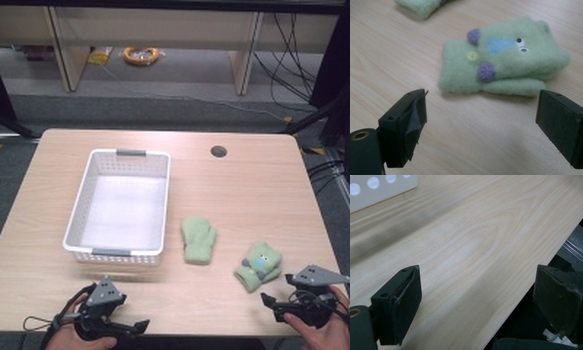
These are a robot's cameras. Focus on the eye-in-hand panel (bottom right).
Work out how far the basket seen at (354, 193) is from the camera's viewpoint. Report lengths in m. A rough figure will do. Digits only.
0.12
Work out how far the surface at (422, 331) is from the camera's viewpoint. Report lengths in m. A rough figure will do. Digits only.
0.10
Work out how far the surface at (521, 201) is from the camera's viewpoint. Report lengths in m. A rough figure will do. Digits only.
0.19
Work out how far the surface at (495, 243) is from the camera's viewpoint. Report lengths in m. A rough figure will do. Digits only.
0.15
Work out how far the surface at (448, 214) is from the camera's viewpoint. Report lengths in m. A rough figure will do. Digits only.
0.15
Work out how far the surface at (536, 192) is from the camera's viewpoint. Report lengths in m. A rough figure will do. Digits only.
0.21
